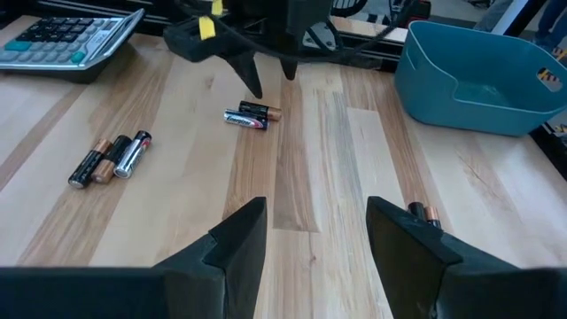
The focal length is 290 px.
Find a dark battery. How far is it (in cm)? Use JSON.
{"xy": [268, 112], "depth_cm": 32.8}
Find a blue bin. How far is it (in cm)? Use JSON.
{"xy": [471, 88], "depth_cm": 45.4}
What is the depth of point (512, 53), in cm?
42.1
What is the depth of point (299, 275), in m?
0.22
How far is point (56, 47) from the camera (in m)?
0.33
